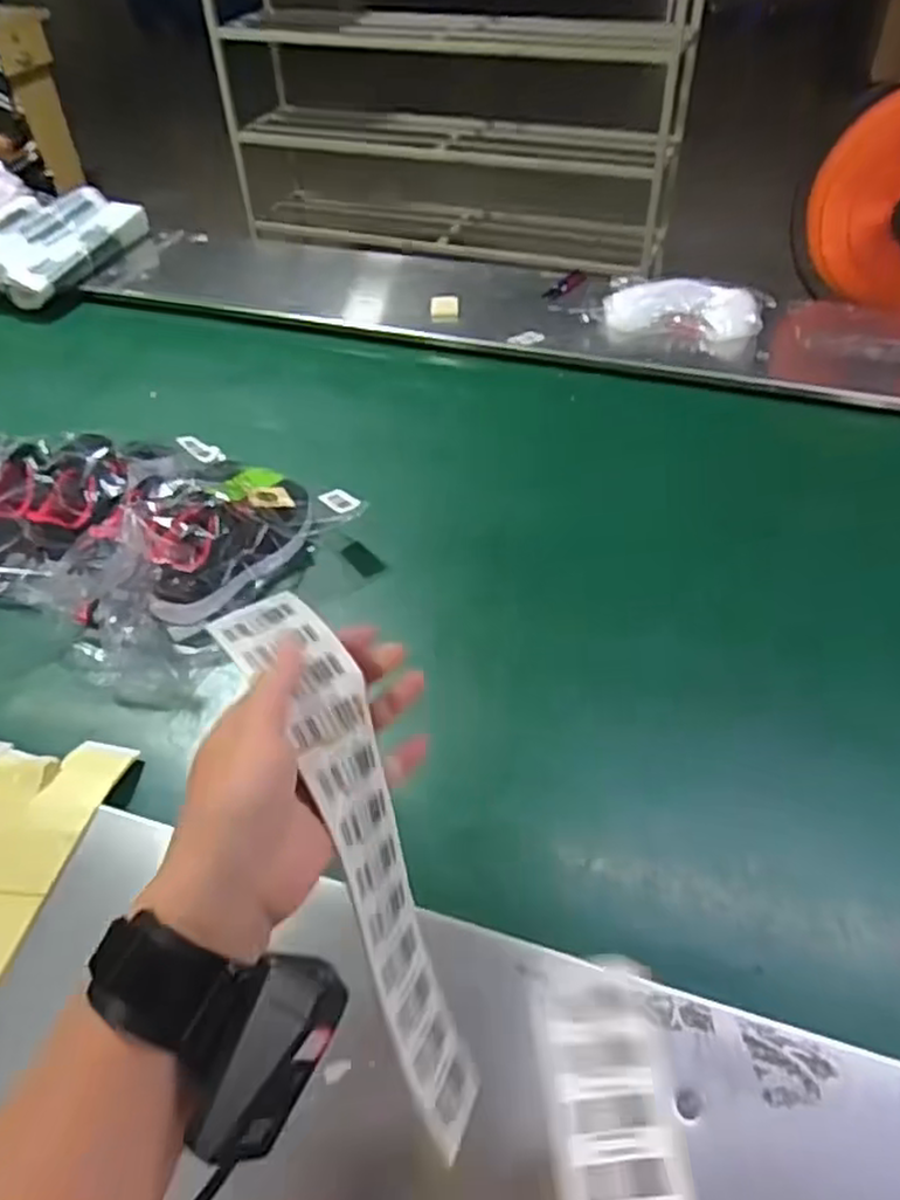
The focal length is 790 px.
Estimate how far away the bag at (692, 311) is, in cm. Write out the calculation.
Opposite edges: (602, 302), (761, 315)
True size ≈ 23.0 cm
Size in pixels = √((761 − 602)² + (315 − 302)²) = 160 px
Distance = focal length × true size / size in pixels = 790 × 23.0 / 160 = 113.6 cm
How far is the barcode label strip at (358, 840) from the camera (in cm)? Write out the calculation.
Opposite edges: (260, 599), (477, 1096)
True size ≈ 27.8 cm
Size in pixels = √((477 − 260)² + (1096 − 599)²) = 542 px
Distance = focal length × true size / size in pixels = 790 × 27.8 / 542 = 40.5 cm
